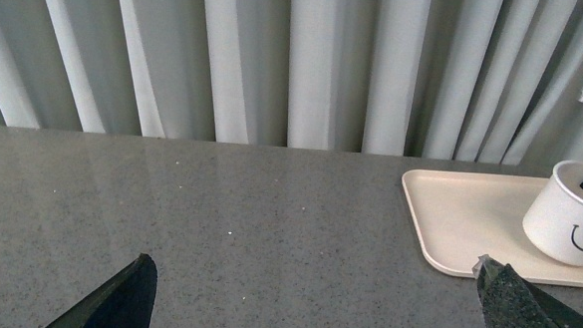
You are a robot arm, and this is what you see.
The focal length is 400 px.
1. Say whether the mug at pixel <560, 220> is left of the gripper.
No.
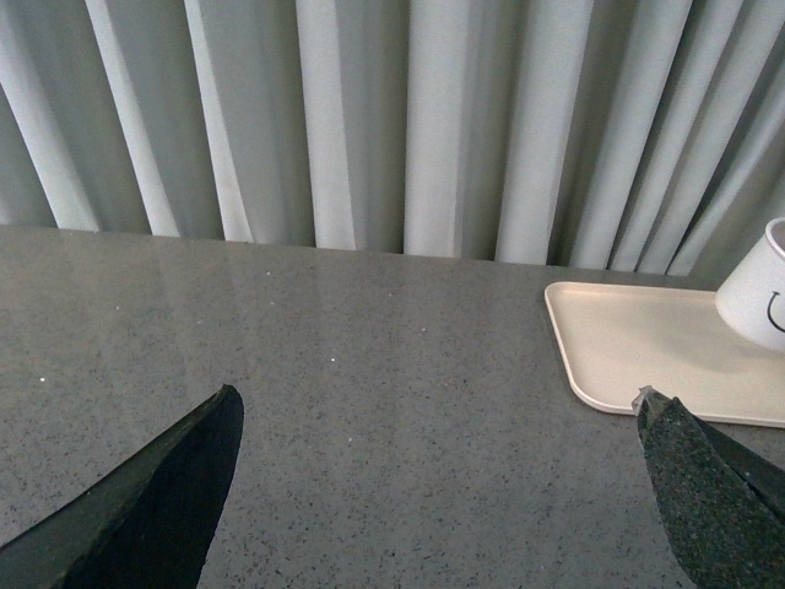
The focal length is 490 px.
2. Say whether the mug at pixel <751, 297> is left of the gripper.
No.
